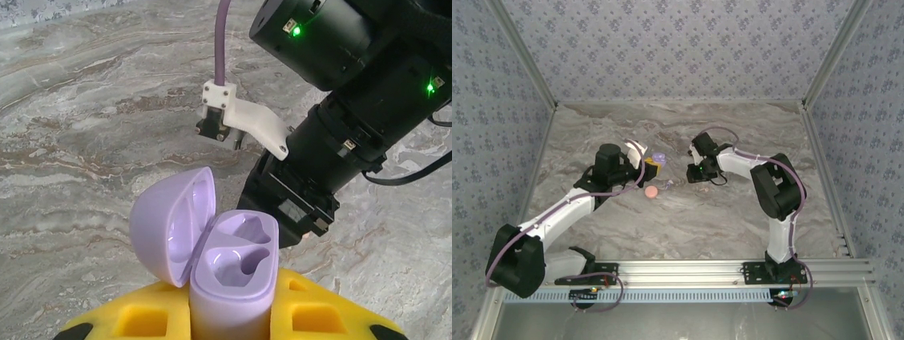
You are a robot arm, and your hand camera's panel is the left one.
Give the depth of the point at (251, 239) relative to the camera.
I'd say 3.8 inches.
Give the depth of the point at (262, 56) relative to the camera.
I'd say 20.6 inches.
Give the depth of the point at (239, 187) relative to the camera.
I'd say 13.5 inches.
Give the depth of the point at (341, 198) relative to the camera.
I'd say 14.5 inches.
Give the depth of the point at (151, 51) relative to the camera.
I'd say 18.2 inches.
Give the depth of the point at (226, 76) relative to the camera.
I'd say 18.3 inches.
